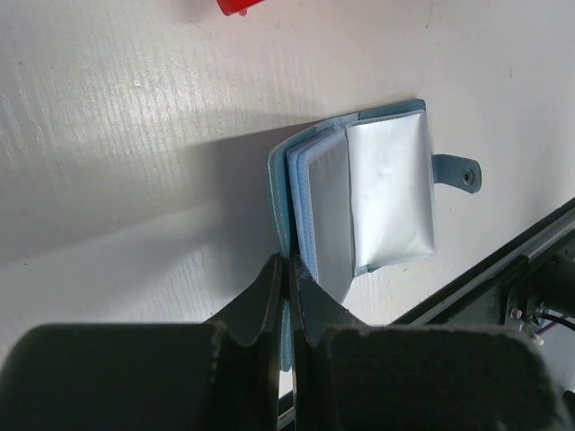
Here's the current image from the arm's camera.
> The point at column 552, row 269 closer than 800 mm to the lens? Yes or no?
yes
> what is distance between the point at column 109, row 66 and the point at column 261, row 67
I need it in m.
0.065 m
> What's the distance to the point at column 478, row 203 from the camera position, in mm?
306 mm
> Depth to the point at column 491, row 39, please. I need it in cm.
25.9 cm
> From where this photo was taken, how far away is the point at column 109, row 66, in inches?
5.0 in
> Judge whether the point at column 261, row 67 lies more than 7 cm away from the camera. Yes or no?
yes
